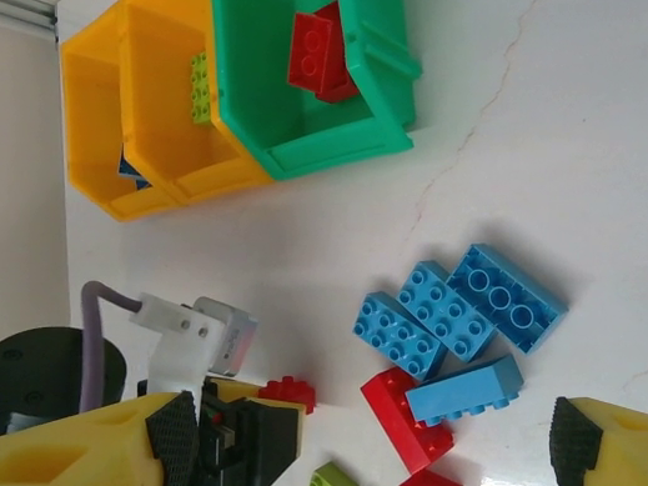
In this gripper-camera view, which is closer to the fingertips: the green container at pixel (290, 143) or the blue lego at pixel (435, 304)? blue lego
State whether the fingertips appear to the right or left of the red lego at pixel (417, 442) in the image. left
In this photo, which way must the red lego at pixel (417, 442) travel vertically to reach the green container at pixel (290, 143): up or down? up
